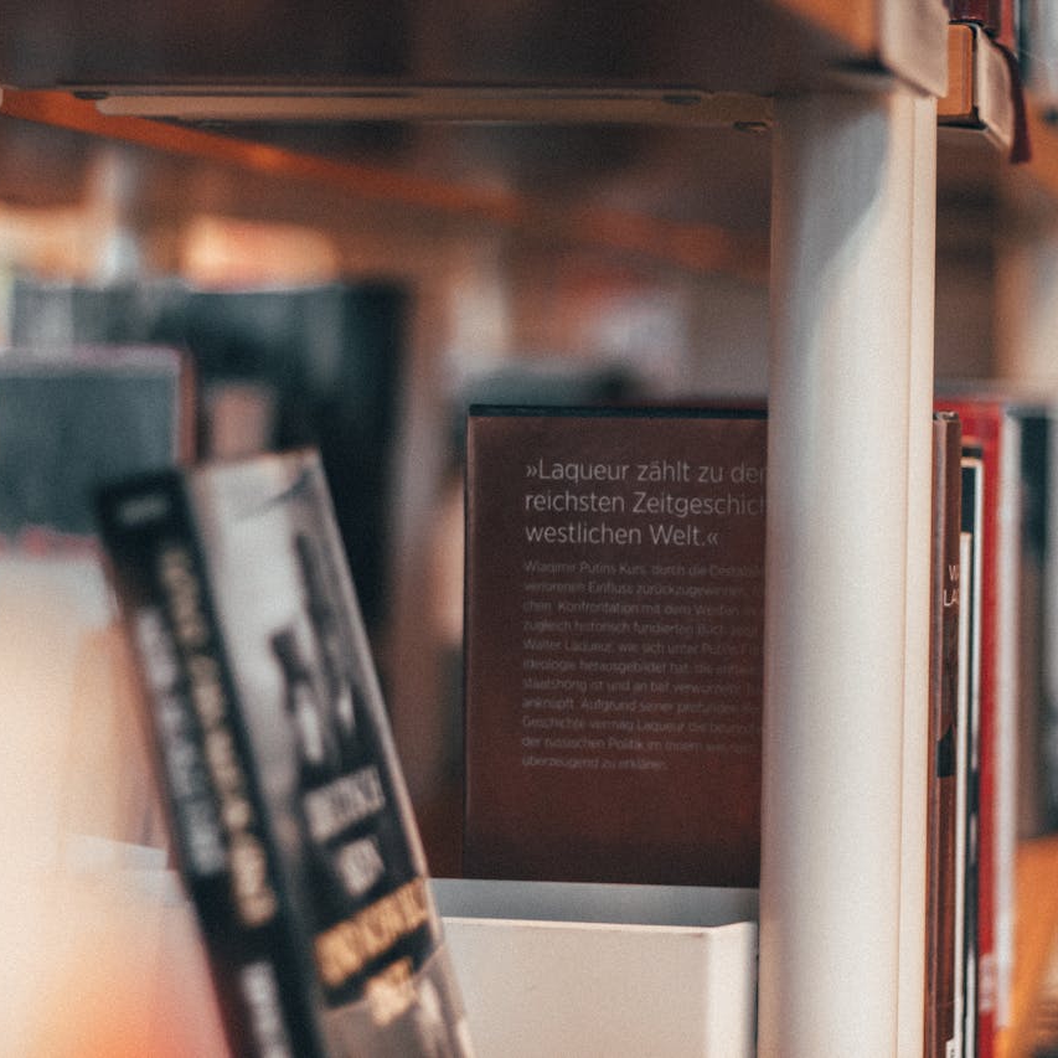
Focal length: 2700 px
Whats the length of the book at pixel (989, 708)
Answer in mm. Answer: Probably 210 millimeters.
